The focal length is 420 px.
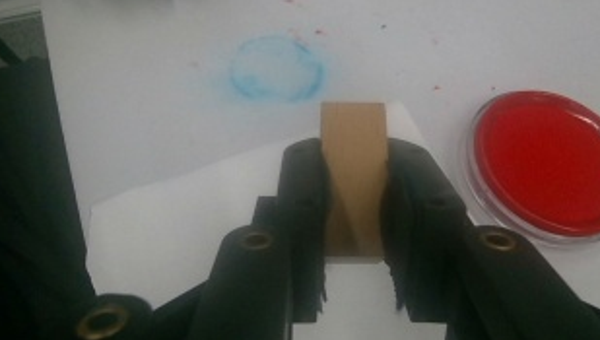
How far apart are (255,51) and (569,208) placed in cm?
17.0

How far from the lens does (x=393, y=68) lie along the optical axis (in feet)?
0.75

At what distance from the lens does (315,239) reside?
0.08m

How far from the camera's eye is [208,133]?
0.664 feet

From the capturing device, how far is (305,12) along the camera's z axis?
243mm

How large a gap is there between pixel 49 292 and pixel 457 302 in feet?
0.69

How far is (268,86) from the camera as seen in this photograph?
0.22m

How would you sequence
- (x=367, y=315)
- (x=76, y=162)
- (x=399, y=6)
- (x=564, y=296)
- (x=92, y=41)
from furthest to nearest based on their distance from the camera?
(x=399, y=6), (x=92, y=41), (x=76, y=162), (x=367, y=315), (x=564, y=296)

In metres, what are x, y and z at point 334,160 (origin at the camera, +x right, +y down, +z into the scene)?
(0.008, -0.002, 0.096)

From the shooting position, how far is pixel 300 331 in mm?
163

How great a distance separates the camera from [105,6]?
0.773ft

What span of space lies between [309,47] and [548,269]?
7.46 inches

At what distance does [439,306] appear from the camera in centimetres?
7.8

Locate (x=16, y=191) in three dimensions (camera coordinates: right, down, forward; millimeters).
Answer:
(-157, 12, 240)

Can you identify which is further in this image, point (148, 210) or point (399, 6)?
point (399, 6)

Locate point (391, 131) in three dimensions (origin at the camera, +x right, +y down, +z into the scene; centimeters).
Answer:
(4.6, -1.9, 20.9)

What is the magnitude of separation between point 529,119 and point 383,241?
0.15 m

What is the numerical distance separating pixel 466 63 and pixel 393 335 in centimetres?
15.4

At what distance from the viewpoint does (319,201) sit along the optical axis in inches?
3.13

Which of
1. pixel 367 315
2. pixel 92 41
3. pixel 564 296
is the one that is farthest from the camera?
pixel 92 41

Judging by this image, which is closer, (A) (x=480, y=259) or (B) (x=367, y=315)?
(A) (x=480, y=259)

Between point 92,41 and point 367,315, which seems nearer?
point 367,315

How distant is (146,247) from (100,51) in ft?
0.36
